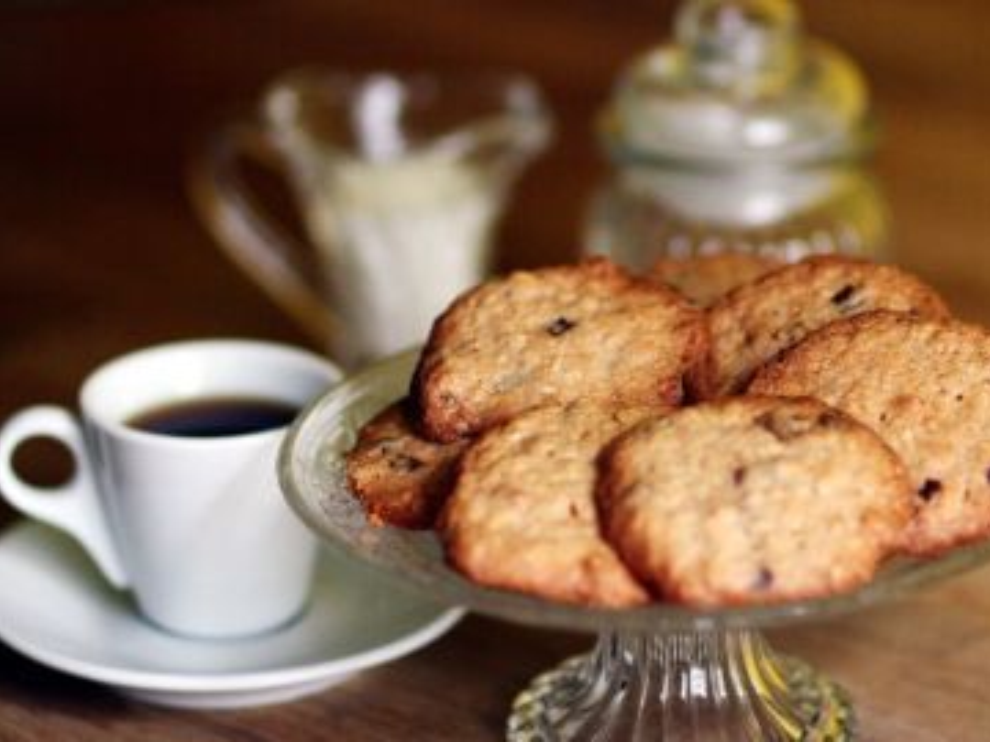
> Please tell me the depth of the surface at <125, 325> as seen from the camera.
118 cm
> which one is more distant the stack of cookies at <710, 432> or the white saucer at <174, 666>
the white saucer
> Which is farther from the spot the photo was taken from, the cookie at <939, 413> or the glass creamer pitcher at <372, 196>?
the glass creamer pitcher
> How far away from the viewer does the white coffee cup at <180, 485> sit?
93 cm
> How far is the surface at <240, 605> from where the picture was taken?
95 cm
